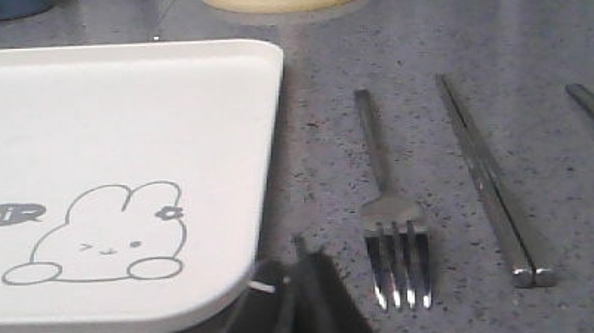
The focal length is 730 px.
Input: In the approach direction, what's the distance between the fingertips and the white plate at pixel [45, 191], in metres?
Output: 0.197 metres
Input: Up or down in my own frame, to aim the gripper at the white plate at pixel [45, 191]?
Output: down
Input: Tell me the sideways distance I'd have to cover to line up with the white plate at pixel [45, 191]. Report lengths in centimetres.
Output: 11.1 centimetres left
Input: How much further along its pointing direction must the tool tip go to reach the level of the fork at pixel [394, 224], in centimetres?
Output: 13.7 centimetres
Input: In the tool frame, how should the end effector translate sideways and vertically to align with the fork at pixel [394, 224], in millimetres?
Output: 37 millimetres right / 60 millimetres down
